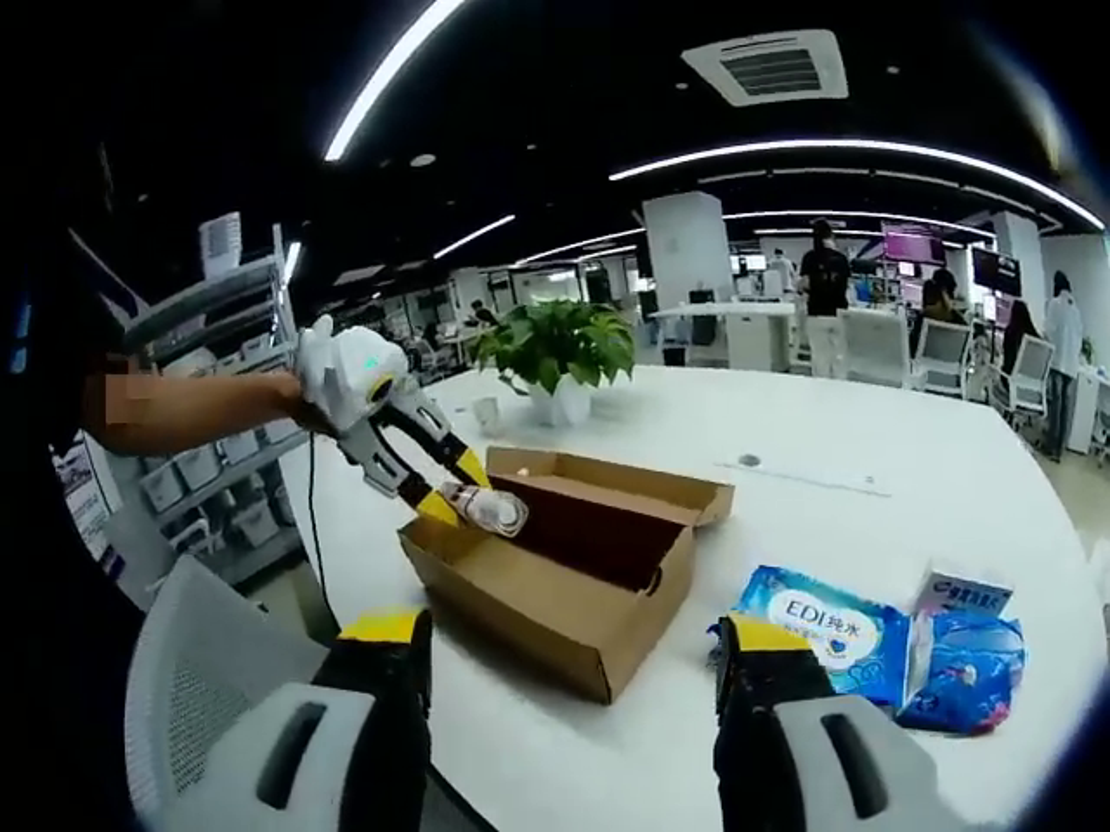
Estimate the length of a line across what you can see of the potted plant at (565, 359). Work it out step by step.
Real size ≈ 23.8 cm
Opposite edges: (518, 307), (592, 388)
Size in the image = √((592 - 518)² + (388 - 307)²) = 110 px
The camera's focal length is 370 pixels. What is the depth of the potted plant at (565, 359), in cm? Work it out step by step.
Depth = focal length · real size / size in the image = 370 · 23.8 / 110 = 80.1 cm
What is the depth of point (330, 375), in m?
0.208
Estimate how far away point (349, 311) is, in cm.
517.2
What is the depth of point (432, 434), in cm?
29.3
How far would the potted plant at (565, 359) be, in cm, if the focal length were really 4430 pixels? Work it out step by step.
Depth = focal length · real size / size in the image = 4430 · 23.8 / 110 = 958.5 cm
